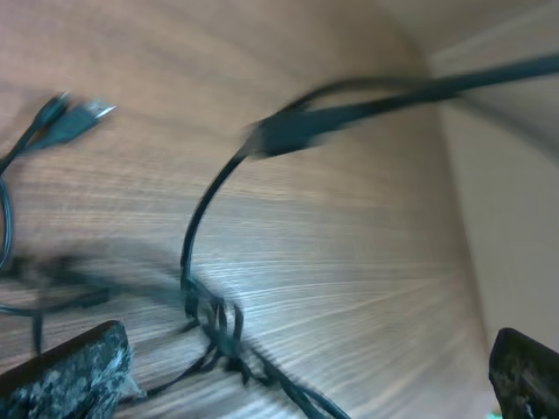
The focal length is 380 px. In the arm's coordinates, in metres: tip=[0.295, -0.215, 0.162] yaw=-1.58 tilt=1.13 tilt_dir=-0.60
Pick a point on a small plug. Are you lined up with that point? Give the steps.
Small plug: pixel (77, 121)
Going straight down, the gripper lands at: (59, 350)
Offset right in the picture ≈ -0.023 m (measured parallel to the ground, though from here the point appears right of the landing spot)
Offset up in the picture ≈ 0.133 m
Picture right, in the arm's axes = (cos(yaw), sin(yaw)) = (cos(-1.58), sin(-1.58)) = (-0.009, -1.000)
Picture up, in the arm's axes = (-sin(yaw), cos(yaw)) = (1.000, -0.009)
Move = offset right × picture right + offset up × picture up = -0.023 × (-0.009, -1.000) + 0.133 × (1.000, -0.009) = (0.133, 0.022) m
Goal = tip + move = (0.295, -0.215) + (0.133, 0.022) = (0.428, -0.193) m
Length of the move = √(0.133² + 0.022²) = 0.135 m
Lined up (within 0.02 m)? 0.135 ≥ 0.02, so no
